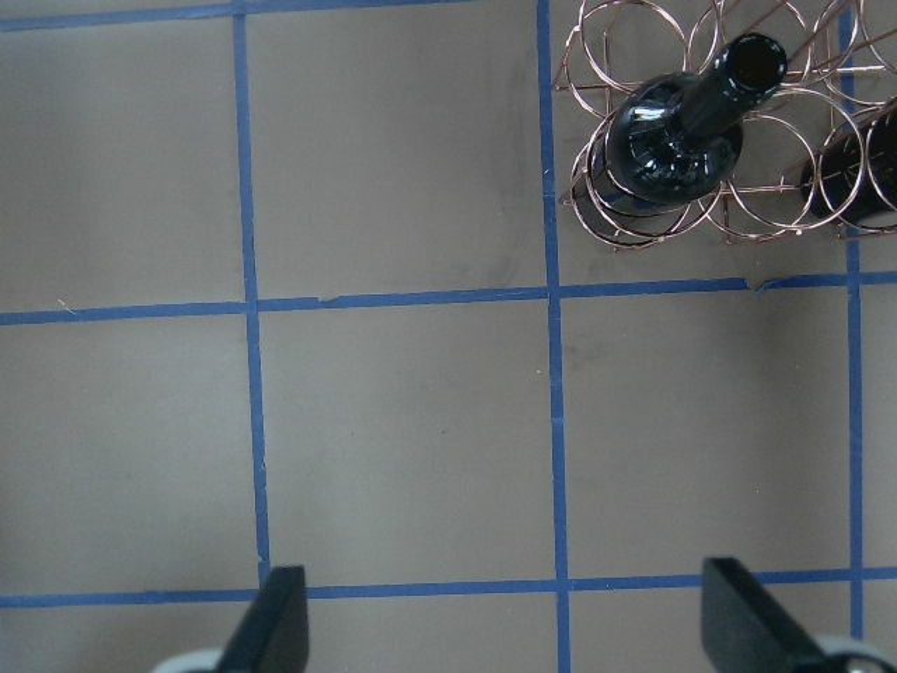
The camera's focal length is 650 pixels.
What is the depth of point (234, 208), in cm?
52.4
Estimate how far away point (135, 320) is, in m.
0.53
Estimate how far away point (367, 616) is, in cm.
53.8
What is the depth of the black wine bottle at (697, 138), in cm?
35.2
